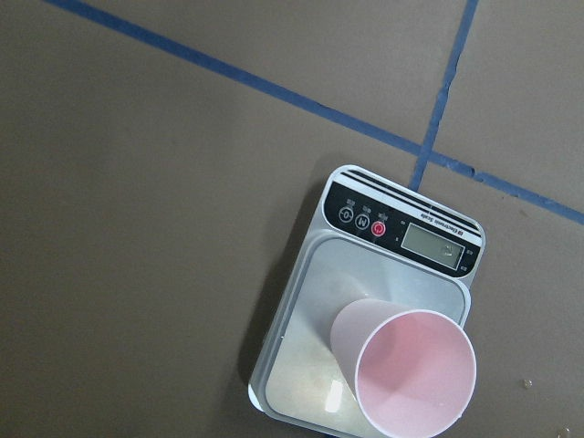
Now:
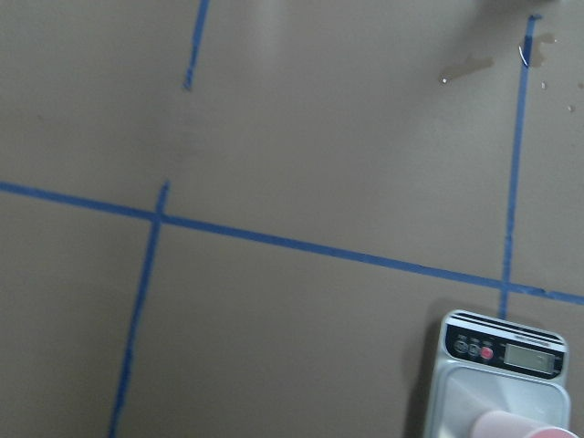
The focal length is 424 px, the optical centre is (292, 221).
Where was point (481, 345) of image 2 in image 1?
[374, 218]
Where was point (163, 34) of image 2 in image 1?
out of view
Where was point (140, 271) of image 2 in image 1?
out of view
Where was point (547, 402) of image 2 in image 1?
[441, 304]
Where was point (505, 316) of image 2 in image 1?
[415, 190]
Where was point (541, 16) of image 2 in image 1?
out of view
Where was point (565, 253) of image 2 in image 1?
[513, 128]
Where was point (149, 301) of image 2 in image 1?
out of view
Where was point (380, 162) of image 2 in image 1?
out of view
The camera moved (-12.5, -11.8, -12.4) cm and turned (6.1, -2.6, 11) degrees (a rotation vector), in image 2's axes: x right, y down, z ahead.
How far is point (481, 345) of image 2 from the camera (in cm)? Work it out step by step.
In image 1: (374, 218)
Lens distortion: small
Without the rotation = (374, 218) rotated by (-6.1, 2.6, -11) degrees = (397, 245)
Shift in y = 245 - 345 = -100 px
Pixels from centre = 245 - 221 = 24 px
Depth = (focal length * move down - pixels from centre * move ahead) / shift = (424 * (-11.8) - 24 * (-12.4)) / (-100) = (-5003.2 - (-297.6)) / (-100) = -4705.6 / (-100) = 47.1 cm
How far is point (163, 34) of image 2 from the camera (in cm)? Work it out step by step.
In image 1: out of view, so can't triangulate
Depth by eye ~ 50.5 cm
